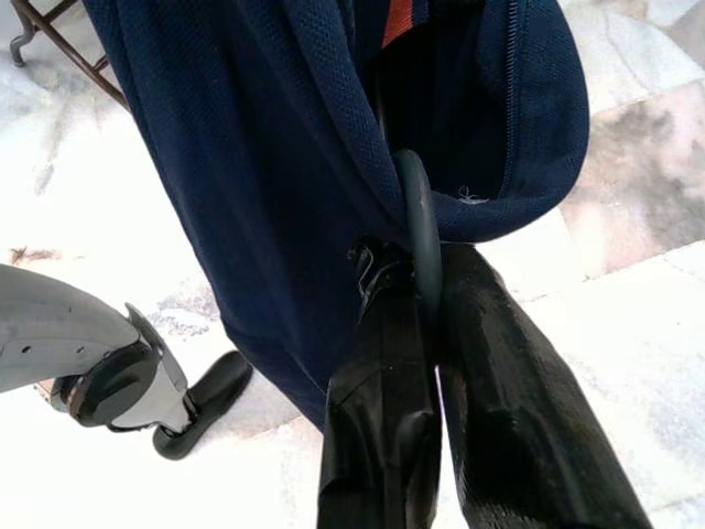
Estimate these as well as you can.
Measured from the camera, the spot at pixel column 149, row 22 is 9.8 centimetres away.
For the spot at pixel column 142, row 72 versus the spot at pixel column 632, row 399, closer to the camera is the spot at pixel column 142, row 72.
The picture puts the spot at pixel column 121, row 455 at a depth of 69.1 centimetres.
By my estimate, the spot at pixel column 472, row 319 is 6.5 centimetres from the camera.
